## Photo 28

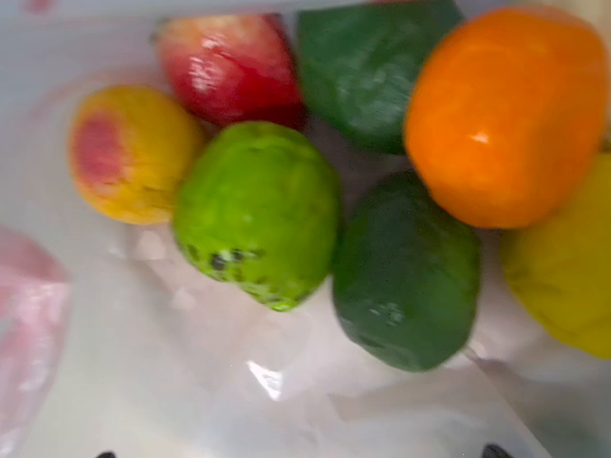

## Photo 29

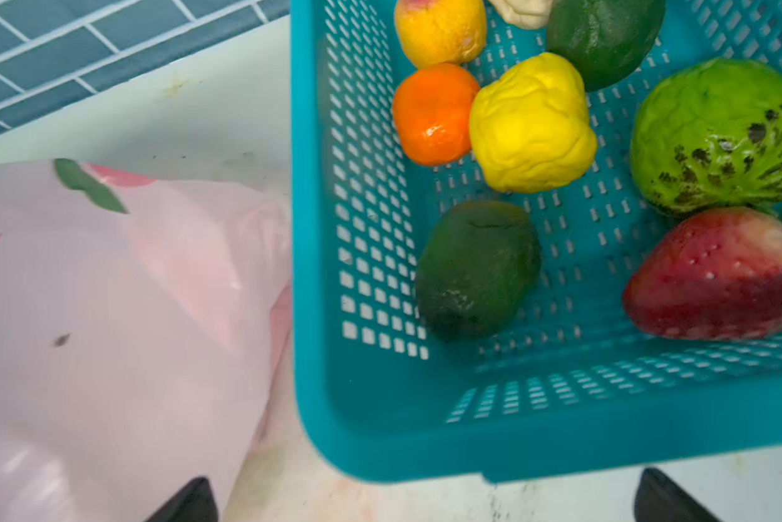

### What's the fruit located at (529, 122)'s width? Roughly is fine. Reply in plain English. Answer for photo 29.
Edge to edge, the fruit located at (529, 122) spans 6 cm.

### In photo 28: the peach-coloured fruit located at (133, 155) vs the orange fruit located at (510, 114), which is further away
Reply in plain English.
Of the pair the peach-coloured fruit located at (133, 155) and the orange fruit located at (510, 114), the one farther out is the peach-coloured fruit.

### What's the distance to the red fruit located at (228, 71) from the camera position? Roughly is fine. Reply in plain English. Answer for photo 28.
The distance between the lens and the red fruit located at (228, 71) is 16 cm.

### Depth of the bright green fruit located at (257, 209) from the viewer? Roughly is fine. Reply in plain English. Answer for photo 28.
The bright green fruit located at (257, 209) sits 14 cm from the camera.

